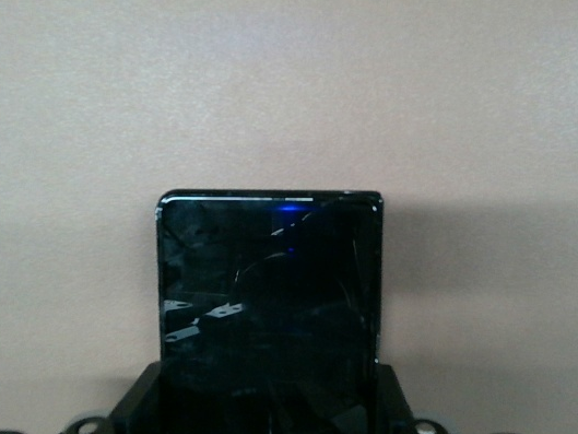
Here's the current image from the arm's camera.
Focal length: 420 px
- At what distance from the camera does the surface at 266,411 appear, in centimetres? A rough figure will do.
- 13 centimetres
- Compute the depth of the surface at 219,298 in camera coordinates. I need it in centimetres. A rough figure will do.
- 13 centimetres
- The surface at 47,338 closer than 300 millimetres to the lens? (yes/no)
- yes
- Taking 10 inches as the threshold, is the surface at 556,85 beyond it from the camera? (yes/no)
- no
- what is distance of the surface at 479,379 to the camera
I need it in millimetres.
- 149 millimetres
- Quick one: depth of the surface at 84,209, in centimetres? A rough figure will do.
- 14 centimetres
